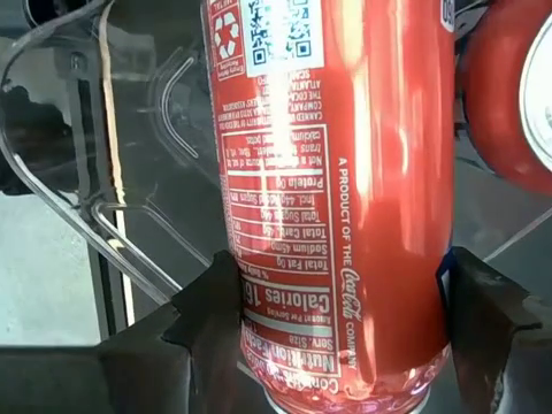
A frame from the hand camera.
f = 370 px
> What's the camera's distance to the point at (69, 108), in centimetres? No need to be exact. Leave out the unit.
22
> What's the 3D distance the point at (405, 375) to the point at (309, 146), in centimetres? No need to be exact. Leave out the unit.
5
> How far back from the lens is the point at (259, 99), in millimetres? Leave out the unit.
76
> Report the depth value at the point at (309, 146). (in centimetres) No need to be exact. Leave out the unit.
7
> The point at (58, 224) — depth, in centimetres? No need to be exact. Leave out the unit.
108
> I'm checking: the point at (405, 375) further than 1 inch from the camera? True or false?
true
